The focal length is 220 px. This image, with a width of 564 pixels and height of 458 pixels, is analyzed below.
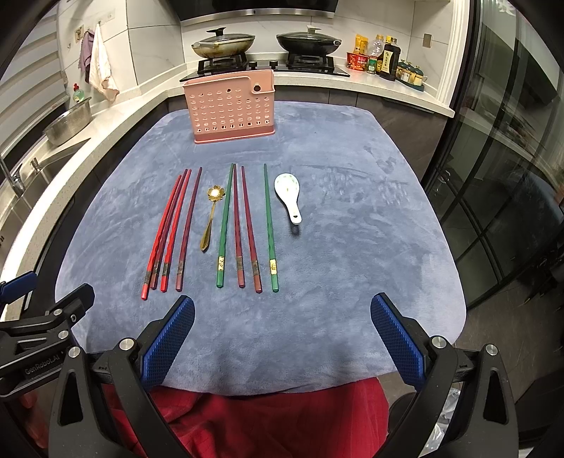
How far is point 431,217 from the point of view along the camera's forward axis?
0.321 meters

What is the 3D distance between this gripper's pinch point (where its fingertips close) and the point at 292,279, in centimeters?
12.8

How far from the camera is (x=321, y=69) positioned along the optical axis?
77.2 centimetres

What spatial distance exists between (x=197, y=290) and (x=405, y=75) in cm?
142.6

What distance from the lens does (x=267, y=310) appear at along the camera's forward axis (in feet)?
0.764

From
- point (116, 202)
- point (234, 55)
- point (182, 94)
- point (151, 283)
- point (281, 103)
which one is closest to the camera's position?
point (151, 283)

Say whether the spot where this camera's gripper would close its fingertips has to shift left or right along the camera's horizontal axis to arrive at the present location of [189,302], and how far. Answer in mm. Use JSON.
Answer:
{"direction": "left", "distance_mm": 50}

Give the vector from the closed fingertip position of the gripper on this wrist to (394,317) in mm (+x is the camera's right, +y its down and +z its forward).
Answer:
(49, 0, -44)

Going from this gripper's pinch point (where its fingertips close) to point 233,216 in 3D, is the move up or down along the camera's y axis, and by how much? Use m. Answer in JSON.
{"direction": "up", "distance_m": 0.066}

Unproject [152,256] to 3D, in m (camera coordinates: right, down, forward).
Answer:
(-0.185, 0.027, 0.268)

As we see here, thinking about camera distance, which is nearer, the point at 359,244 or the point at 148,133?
the point at 359,244

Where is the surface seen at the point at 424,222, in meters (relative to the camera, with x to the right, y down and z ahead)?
(0.237, -0.024, 0.312)

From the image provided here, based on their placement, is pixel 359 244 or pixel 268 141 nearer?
pixel 359 244

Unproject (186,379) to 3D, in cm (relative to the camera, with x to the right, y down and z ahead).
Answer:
(-10.5, 15.4, 18.3)

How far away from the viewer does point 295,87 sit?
0.721 metres

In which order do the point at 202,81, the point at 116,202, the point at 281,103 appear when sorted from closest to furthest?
the point at 116,202, the point at 202,81, the point at 281,103

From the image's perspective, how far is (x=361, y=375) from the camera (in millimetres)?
188

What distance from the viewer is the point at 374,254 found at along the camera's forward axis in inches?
10.87

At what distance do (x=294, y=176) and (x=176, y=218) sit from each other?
0.684 ft

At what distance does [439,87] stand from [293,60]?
777mm

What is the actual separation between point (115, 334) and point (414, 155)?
130.3cm

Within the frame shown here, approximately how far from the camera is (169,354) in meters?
0.075

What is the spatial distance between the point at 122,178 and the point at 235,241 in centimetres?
34.6

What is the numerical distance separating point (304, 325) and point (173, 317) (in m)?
0.166

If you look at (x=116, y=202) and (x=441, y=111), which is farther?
(x=441, y=111)

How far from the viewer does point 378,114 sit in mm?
793

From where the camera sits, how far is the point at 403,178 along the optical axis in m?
0.381
